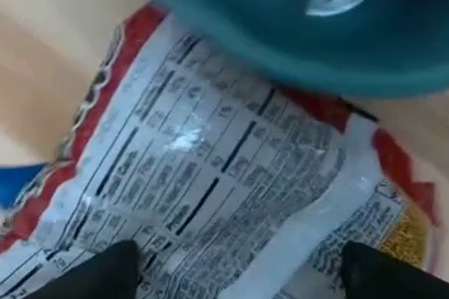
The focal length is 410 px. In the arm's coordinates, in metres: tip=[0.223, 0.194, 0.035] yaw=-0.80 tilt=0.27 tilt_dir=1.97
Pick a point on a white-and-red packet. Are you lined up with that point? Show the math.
White-and-red packet: pixel (224, 224)
Where the gripper would land: (263, 204)
Error right in the picture ≈ -0.004 m
Error up in the picture ≈ 0.010 m, ignoring height (the point only appears below the landing spot because of the viewpoint)
Picture right, in the arm's axes = (cos(yaw), sin(yaw)) = (cos(-0.80), sin(-0.80)) = (0.697, -0.717)
Picture up, in the arm's axes = (-sin(yaw), cos(yaw)) = (0.717, 0.697)
Move = error right × picture right + error up × picture up = -0.004 × (0.697, -0.717) + 0.010 × (0.717, 0.697) = (0.004, 0.010) m
Target = tip + move = (0.223, 0.194) + (0.004, 0.010) = (0.227, 0.204) m
Length of the move = √(0.004² + 0.010²) = 0.011 m
Lined up (within 0.02 m)? 0.011 < 0.02, so yes
